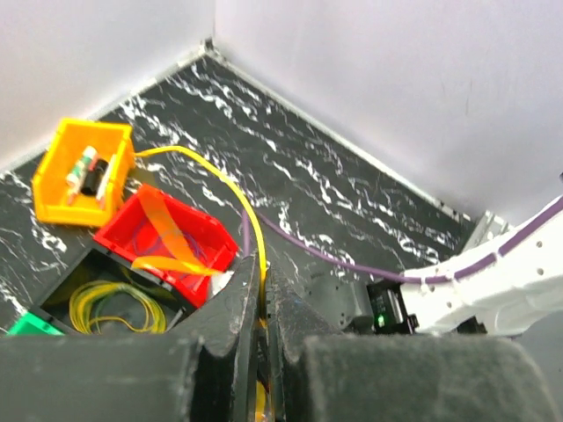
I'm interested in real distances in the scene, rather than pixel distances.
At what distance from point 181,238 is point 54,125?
0.351 m

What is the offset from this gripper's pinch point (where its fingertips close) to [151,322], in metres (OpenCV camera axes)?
(-0.185, 0.147, 0.407)

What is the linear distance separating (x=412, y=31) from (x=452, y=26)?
6.5 centimetres

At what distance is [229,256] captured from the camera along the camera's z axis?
60.6cm

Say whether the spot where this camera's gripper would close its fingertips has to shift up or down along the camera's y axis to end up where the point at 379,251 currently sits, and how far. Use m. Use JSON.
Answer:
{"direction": "down", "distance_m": 0.053}

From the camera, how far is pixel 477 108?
645 mm

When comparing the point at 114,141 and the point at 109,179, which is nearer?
the point at 109,179

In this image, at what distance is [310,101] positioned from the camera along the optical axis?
2.832 ft

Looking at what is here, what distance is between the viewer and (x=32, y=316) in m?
0.468

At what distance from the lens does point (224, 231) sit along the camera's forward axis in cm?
59.4

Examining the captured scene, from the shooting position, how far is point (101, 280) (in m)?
0.576

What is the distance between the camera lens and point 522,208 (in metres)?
0.712

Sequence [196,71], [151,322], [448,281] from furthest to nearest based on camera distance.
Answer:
[196,71] → [151,322] → [448,281]

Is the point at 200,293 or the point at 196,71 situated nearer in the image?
the point at 200,293

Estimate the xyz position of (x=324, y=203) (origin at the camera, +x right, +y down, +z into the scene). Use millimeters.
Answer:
(81, -14, 733)

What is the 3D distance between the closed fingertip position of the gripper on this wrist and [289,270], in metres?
0.505

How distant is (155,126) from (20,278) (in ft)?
1.223

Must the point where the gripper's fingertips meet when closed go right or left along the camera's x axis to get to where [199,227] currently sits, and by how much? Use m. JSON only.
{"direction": "left", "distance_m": 0.125}

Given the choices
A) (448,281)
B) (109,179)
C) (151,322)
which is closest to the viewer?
(448,281)

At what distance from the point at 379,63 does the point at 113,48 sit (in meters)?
0.509

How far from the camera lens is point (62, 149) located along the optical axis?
2.094 feet

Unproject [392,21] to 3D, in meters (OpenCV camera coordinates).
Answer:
(0.186, -0.317, 0.642)

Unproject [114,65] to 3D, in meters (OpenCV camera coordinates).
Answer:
(-0.335, -0.292, 0.750)

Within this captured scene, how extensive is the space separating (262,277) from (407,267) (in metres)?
0.618

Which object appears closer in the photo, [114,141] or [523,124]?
[523,124]

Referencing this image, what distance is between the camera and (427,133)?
28.76 inches

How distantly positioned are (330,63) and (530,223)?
22.04 inches
